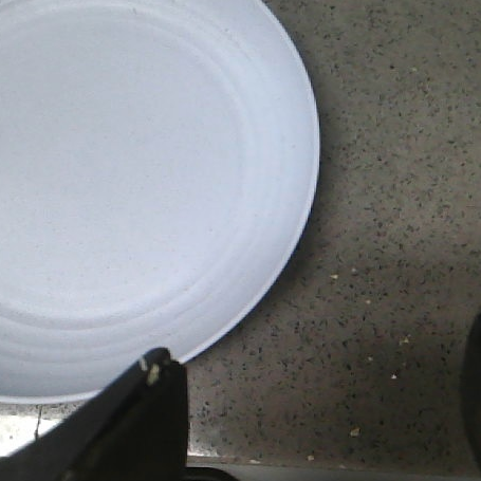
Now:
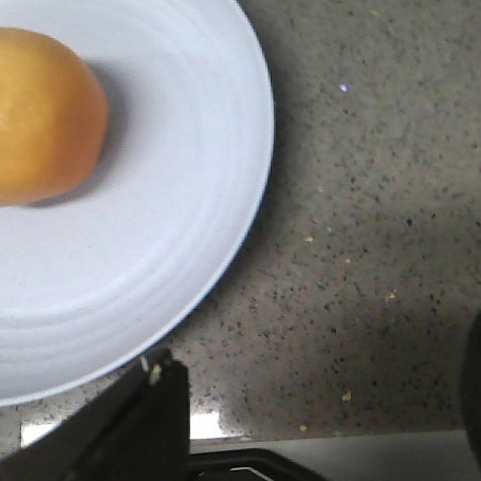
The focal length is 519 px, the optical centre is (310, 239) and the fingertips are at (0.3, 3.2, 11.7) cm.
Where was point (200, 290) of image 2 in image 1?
[236, 315]
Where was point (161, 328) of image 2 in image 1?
[194, 346]
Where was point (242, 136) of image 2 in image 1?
[284, 171]
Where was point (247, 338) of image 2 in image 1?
[267, 365]
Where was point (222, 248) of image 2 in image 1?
[256, 276]
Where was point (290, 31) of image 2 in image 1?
[334, 76]
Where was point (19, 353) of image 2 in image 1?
[47, 353]
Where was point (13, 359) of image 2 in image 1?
[40, 359]
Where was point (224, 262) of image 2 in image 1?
[262, 291]
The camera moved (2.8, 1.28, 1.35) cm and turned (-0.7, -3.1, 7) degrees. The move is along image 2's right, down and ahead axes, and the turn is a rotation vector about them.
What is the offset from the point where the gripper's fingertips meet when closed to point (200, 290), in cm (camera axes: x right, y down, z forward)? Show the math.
Same point in image 1: (236, 315)
Lens distortion: small
Without the rotation = (236, 315) rotated by (0.7, 3.1, -7) degrees = (274, 315)
Parallax in x = 274 − 200 = 74 px
Pixels from centre = 274 − 310 = -36 px
Depth = (focal length × move right − pixels from centre × move ahead) ÷ parallax = (519 × 2.8 − (-36) × 1.35) ÷ 74 = (1453.2 − (-48.6)) ÷ 74 = 1501.8 ÷ 74 = 20.3 cm
Right of the camera = (x − centre x) × depth ÷ focal length = (200 − 310) × 20.3 ÷ 519 = -4.3 cm
Down from the camera = (y − centre y) × depth ÷ focal length = (290 − 239) × 20.3 ÷ 519 = 2.0 cm
From the fingertips = (right, down, depth) − fingertips = (-4.3, 2.0, 20.3) − (0.3, 3.2, 11.7) = (-4.6, -1.2, 8.6) cm
Between the fingers? no
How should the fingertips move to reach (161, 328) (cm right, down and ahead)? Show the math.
Same point in image 1: (194, 346)
Lens distortion: small
Without the rotation = (194, 346) rotated by (0.7, 3.1, -7) degrees = (237, 350)
Parallax in x = 237 − 161 = 76 px
Pixels from centre = 237 − 310 = -73 px
Depth = (focal length × move right − pixels from centre × move ahead) ÷ parallax = (519 × 2.8 − (-73) × 1.35) ÷ 76 = (1453.2 − (-98.55)) ÷ 76 = 1551.75 ÷ 76 = 20.4 cm
Right of the camera = (x − centre x) × depth ÷ focal length = (161 − 310) × 20.4 ÷ 519 = -5.9 cm
Down from the camera = (y − centre y) × depth ÷ focal length = (328 − 239) × 20.4 ÷ 519 = 3.5 cm
From the fingertips = (right, down, depth) − fingertips = (-5.9, 3.5, 20.4) − (0.3, 3.2, 11.7) = (-6.2, 0.3, 8.7) cm
Between the fingers? no
